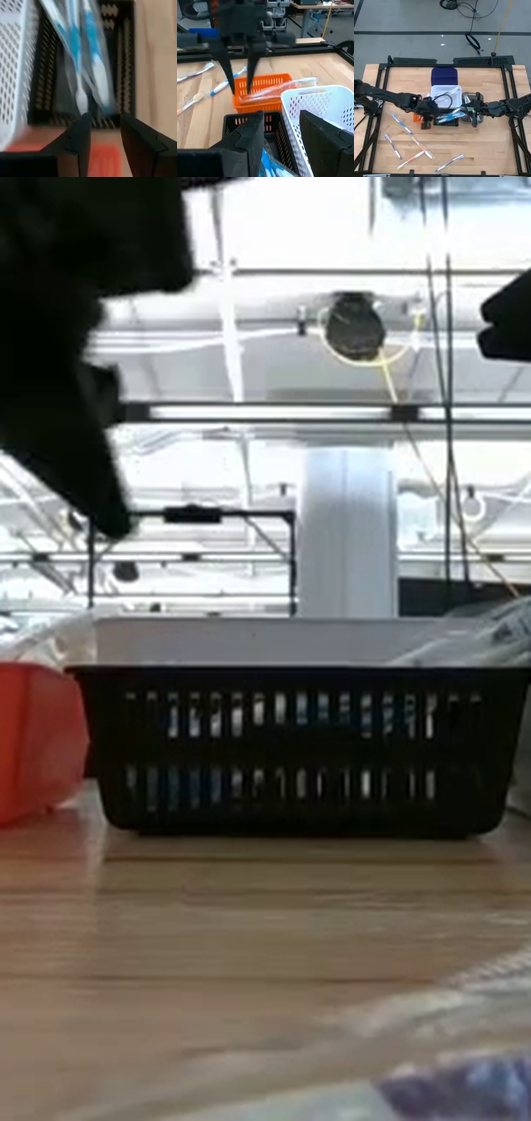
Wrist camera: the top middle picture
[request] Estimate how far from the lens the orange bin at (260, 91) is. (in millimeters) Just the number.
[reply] 394
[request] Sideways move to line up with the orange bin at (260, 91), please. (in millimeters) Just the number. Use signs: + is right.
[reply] -24
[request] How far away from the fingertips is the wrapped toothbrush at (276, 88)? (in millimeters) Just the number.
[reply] 258
